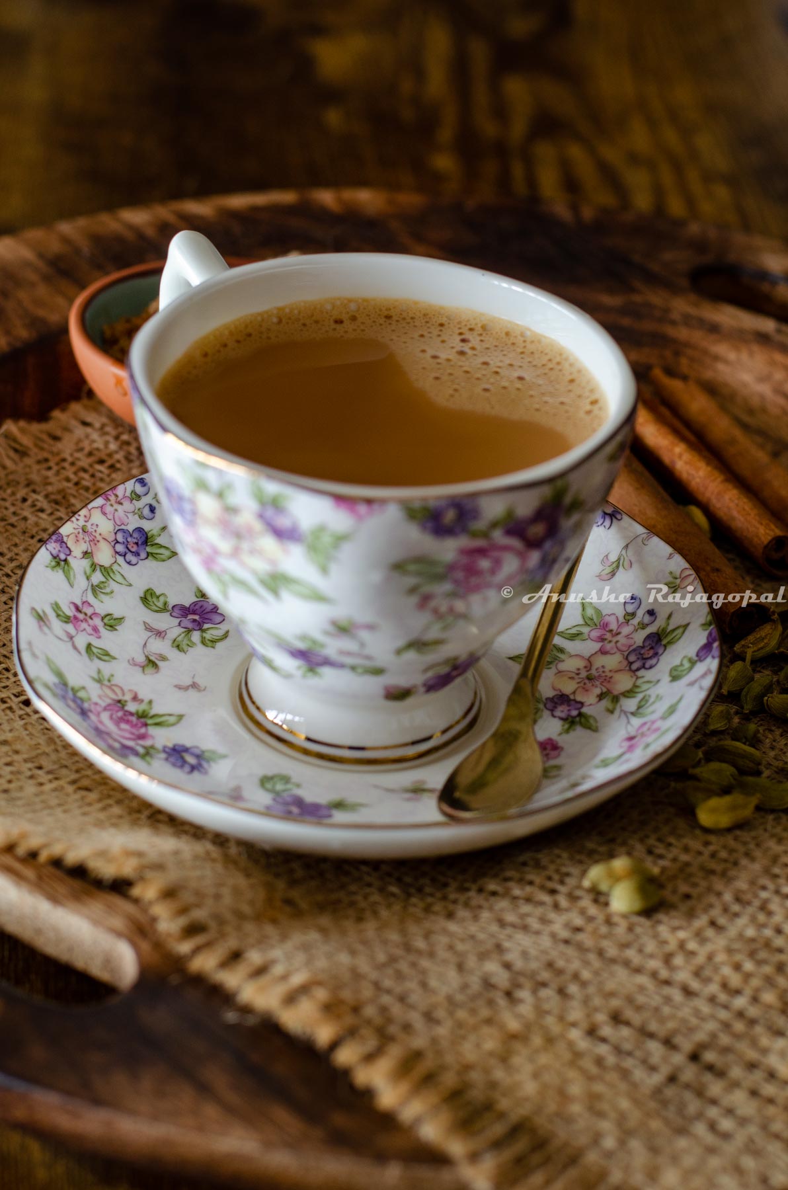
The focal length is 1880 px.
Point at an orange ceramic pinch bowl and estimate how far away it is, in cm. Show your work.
Location: (101, 315)
Opposite edges: (89, 385), (137, 266)
Apparent size = sqrt((137 - 89)^2 + (385 - 266)^2) = 128 px
Physical size ≈ 3.4 cm
Depth = focal length * physical size / apparent size = 1880 * 3.4 / 128 = 49.9 cm
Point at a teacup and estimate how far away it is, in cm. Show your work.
Location: (357, 550)
Opposite edges: (300, 257), (425, 753)
Apparent size = sqrt((425 - 300)^2 + (753 - 257)^2) = 512 px
Physical size ≈ 9.6 cm
Depth = focal length * physical size / apparent size = 1880 * 9.6 / 512 = 35.2 cm
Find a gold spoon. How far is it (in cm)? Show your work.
Location: (512, 738)
Opposite edges: (476, 819), (581, 550)
Apparent size = sqrt((581 - 476)^2 + (819 - 550)^2) = 289 px
Physical size ≈ 5.6 cm
Depth = focal length * physical size / apparent size = 1880 * 5.6 / 289 = 36.4 cm
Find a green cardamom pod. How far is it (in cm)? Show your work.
Location: (615, 872)
Opposite edges: (584, 880), (646, 864)
Apparent size = sqrt((646 - 584)^2 + (880 - 864)^2) = 64 px
Physical size ≈ 1.2 cm
Depth = focal length * physical size / apparent size = 1880 * 1.2 / 64 = 35.2 cm
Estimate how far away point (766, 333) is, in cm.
53.8
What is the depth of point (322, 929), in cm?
34.5
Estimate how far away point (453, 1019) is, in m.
0.327
